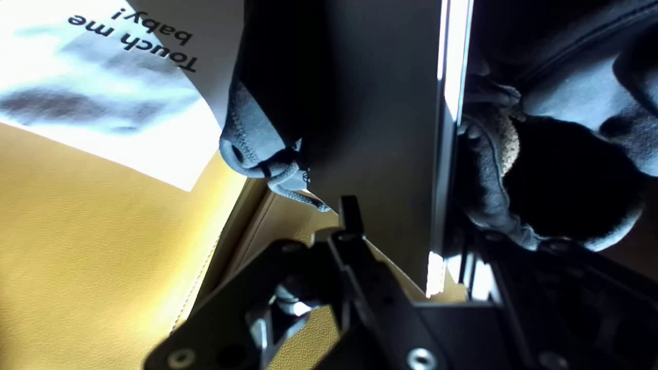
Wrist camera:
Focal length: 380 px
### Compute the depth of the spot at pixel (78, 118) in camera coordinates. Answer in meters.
0.303 meters.

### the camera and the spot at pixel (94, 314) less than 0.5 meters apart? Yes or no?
Yes.

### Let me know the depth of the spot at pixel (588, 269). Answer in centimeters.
11.0 centimeters.

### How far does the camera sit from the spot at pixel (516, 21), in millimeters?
217 millimeters.

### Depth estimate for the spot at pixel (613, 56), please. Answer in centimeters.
20.5 centimeters.

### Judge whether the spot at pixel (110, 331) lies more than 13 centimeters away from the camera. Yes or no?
Yes.

